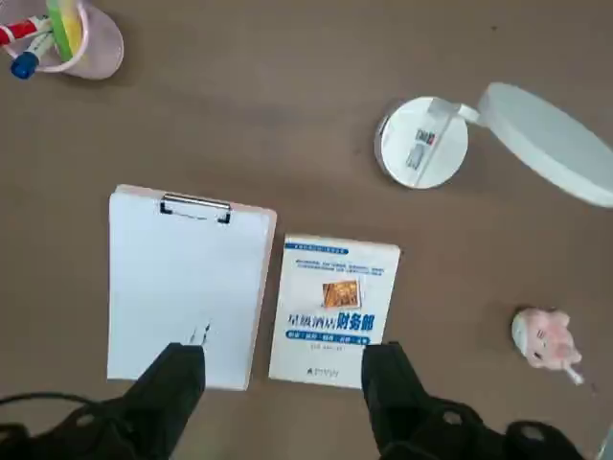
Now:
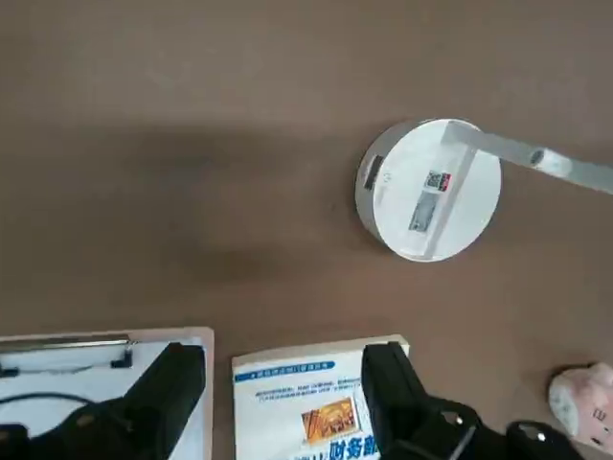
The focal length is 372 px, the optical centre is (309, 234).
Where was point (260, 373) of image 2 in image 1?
[300, 246]
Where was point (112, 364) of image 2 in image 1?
[218, 220]
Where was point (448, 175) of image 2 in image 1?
[433, 135]
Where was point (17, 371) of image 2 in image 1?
[171, 211]
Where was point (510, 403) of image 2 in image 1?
[480, 328]
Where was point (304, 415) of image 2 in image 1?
[324, 285]
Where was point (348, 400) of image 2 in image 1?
[354, 282]
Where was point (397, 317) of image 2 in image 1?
[395, 233]
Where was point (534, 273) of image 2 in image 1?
[503, 223]
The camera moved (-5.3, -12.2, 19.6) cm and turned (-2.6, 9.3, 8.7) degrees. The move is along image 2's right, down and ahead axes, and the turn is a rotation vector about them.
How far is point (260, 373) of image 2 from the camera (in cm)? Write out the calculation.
Same point in image 1: (300, 246)
Lens distortion: small
With the camera's turn undone = (300, 246) rotated by (2.6, -9.3, -8.7) degrees = (240, 235)
Shift in y = 235 - 373 = -138 px
Pixels from centre = 235 - 234 = 1 px
Depth = (focal length * move down - pixels from centre * move ahead) / shift = (372 * (-12.2) - 1 * 19.6) / (-138) = (-4538.4 - 19.6) / (-138) = -4558 / (-138) = 33.0 cm
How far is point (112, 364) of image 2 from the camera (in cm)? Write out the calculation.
Same point in image 1: (218, 220)
Lens distortion: small
With the camera's turn undone = (218, 220) rotated by (2.6, -9.3, -8.7) degrees = (148, 221)
Shift in y = 221 - 364 = -143 px
Pixels from centre = 221 - 234 = -13 px
Depth = (focal length * move down - pixels from centre * move ahead) / shift = (372 * (-12.2) - (-13) * 19.6) / (-143) = (-4538.4 - (-254.8)) / (-143) = -4283.6 / (-143) = 30.0 cm
